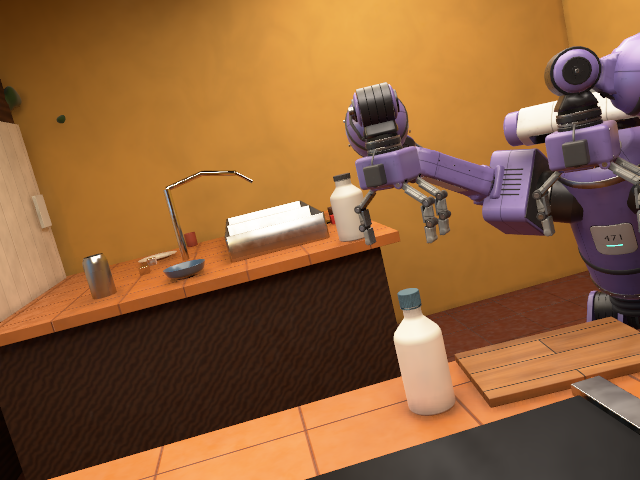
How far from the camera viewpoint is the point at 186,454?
3.547ft

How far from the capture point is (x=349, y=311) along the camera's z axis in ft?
8.789

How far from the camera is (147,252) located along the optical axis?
389.3 cm

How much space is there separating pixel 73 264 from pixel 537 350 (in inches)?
134.23

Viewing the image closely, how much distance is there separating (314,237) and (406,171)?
1842 mm

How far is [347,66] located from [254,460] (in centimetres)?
334.6

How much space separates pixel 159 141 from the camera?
381.3 centimetres

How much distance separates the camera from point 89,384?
2540mm

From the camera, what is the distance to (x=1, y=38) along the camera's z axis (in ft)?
11.781

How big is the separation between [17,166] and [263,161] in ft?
4.934

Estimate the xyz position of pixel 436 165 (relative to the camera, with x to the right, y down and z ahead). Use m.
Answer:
(0.271, -0.173, 1.332)

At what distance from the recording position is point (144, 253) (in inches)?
153.19

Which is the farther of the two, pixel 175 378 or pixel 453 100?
pixel 453 100

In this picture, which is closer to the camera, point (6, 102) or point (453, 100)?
point (6, 102)

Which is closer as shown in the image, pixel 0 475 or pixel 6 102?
pixel 0 475

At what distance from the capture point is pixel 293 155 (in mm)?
3959

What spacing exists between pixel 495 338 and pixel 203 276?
75.96 inches

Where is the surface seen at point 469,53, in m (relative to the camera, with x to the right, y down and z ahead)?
(1.058, -1.320, 4.054)

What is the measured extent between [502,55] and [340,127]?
1.283 meters

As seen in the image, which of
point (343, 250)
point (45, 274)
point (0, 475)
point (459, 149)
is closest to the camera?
point (343, 250)

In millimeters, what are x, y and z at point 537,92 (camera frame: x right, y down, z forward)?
(1582, -1073, 4167)

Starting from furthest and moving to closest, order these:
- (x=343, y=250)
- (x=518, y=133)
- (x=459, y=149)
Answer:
(x=459, y=149) > (x=343, y=250) > (x=518, y=133)

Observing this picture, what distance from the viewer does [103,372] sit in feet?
8.342
